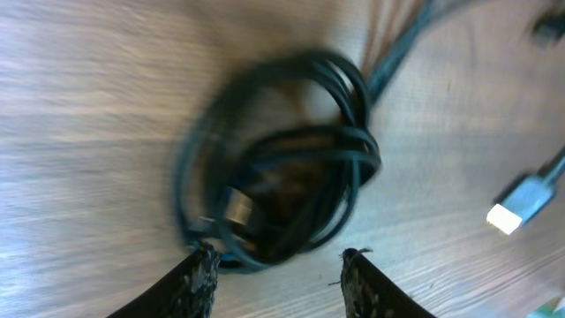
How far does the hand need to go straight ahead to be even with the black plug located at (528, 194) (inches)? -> 1.5 inches
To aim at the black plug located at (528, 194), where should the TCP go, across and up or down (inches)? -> right by 4.4 inches, up by 0.1 inches
